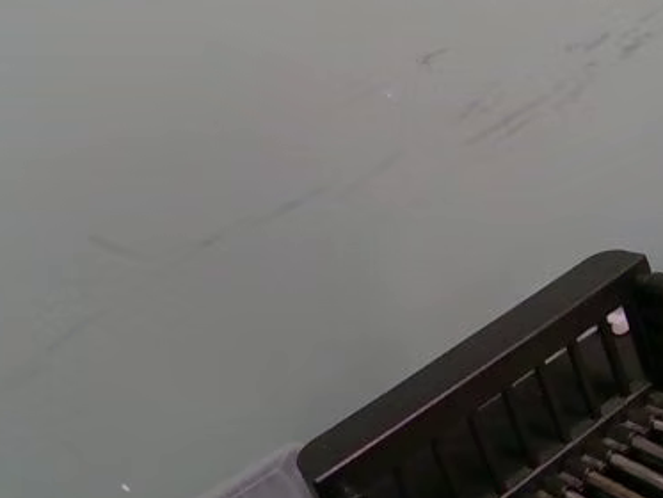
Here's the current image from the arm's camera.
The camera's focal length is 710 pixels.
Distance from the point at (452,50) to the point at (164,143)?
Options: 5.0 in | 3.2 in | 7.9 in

7.9 in

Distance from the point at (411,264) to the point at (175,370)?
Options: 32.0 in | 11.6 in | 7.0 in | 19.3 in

7.0 in

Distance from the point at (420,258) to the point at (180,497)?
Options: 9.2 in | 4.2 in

9.2 in

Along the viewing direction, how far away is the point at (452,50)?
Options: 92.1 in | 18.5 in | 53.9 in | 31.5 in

18.5 in

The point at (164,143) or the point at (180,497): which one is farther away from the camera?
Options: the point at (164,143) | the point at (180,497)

the point at (180,497)

